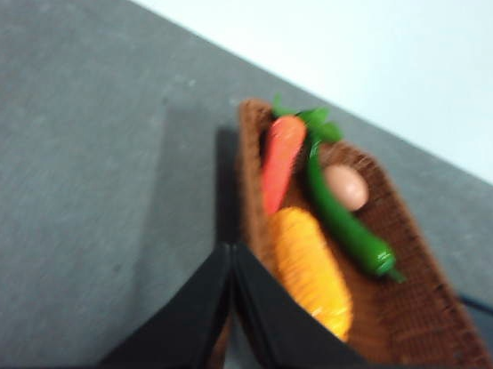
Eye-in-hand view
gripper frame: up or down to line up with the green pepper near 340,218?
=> down
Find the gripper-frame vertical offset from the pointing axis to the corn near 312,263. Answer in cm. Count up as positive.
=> -8.7
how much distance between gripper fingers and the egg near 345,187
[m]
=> 0.339
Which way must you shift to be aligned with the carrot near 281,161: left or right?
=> right
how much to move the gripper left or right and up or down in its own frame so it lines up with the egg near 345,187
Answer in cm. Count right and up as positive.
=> +12.3, -11.4
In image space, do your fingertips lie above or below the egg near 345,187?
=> below
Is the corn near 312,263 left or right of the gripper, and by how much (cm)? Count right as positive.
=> +5.2
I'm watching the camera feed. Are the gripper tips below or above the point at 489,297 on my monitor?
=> above
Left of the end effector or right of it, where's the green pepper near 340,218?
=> right
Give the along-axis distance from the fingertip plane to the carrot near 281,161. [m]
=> 0.255
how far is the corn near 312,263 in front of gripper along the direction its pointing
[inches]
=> 4.6
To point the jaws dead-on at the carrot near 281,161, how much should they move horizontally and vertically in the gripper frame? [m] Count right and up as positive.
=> +0.047, -0.069
